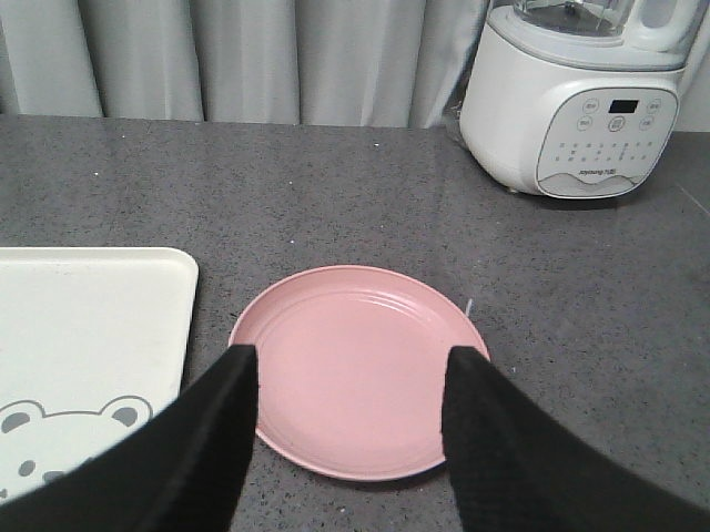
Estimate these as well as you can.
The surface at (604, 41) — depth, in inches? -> 22.5 in
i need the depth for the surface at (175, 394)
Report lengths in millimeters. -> 389 mm
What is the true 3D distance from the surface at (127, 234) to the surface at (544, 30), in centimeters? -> 47.5 cm
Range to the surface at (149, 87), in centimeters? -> 72.0 cm
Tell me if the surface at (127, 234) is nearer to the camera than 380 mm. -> Nope
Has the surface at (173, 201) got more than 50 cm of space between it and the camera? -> Yep
